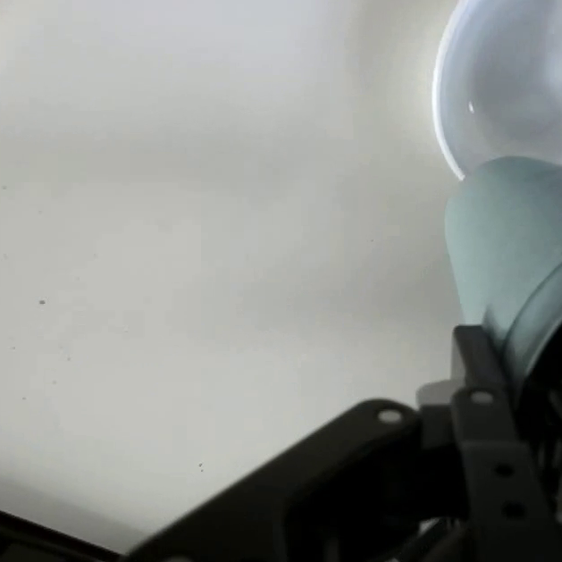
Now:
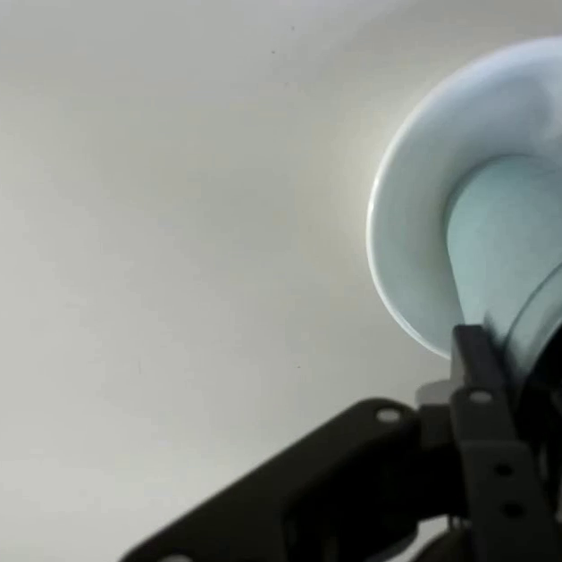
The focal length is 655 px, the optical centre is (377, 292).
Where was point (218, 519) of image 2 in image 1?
on the gripper
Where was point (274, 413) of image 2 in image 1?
[354, 284]
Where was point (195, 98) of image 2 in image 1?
[285, 13]
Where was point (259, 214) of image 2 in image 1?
[337, 108]
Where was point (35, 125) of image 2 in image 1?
[162, 48]
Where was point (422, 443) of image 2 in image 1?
on the gripper
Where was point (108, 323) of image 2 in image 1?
[221, 217]
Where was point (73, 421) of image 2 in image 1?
[194, 309]
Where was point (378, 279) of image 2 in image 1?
[442, 143]
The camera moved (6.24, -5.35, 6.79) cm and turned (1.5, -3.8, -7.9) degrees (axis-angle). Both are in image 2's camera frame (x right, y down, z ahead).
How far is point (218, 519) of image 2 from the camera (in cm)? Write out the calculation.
In image 1: it moves with the camera, so can't triangulate
Depth by eye ≈ 9.4 cm
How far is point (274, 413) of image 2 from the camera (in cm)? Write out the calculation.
In image 1: (354, 284)
Lens distortion: small
Corrected for the turn = (354, 284) rotated by (-1.5, 3.8, 7.9) degrees = (397, 301)
Disparity in x = 397 - 274 = 123 px
Pixels from centre = 397 - 377 = 20 px
Depth = (focal length × move right - pixels from centre × move ahead) / disparity = (655 × 6.24 - 20 × 6.79) / 123 = (4087.2 - 135.8) / 123 = 3951.4 / 123 = 32.1 cm
